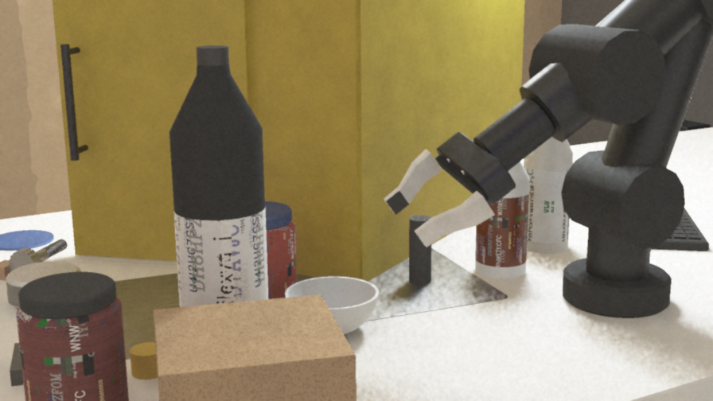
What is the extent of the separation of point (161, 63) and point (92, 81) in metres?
0.100

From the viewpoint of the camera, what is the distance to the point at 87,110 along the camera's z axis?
120.4 centimetres

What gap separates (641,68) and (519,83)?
23.83 inches

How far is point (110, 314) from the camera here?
78.5 cm

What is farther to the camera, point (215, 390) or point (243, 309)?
point (243, 309)

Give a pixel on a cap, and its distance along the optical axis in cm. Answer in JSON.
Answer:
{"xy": [144, 361], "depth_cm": 88.8}

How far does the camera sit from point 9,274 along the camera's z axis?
1084mm

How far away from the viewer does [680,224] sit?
1.331 meters

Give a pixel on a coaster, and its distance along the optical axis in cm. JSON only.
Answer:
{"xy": [25, 239], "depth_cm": 132.9}

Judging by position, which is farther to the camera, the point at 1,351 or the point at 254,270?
the point at 1,351

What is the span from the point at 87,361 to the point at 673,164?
1.332m

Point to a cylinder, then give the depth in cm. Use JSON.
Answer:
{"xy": [418, 254], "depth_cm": 113.2}

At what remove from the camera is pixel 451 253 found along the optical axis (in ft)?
4.152

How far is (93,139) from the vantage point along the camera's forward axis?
1.213m

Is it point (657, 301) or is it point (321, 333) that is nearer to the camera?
point (321, 333)

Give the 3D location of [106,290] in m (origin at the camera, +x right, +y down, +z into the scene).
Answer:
(-0.212, 0.076, 0.786)

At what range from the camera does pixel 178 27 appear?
3.775ft

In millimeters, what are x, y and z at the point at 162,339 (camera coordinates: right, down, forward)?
(-156, 112, 749)

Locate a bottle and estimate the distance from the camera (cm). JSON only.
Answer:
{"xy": [547, 197], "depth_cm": 124.0}

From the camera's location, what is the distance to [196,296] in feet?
2.909

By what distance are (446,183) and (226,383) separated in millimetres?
678
